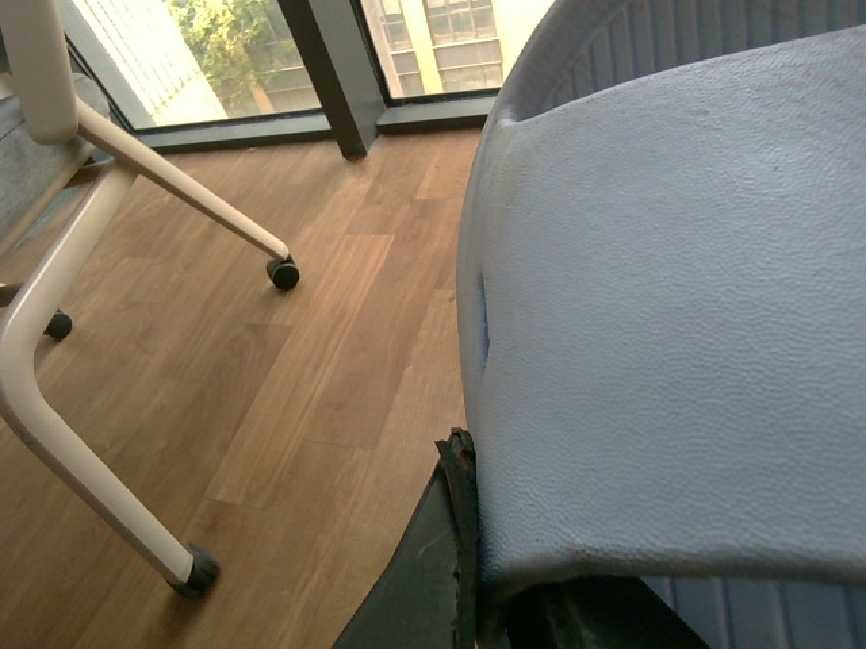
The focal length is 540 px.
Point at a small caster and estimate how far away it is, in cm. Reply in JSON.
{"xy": [284, 273], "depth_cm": 94.1}
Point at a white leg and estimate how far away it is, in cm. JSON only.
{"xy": [95, 127], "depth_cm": 55.3}
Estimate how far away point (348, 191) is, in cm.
113.8
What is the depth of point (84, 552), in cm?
71.7
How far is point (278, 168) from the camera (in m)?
1.30
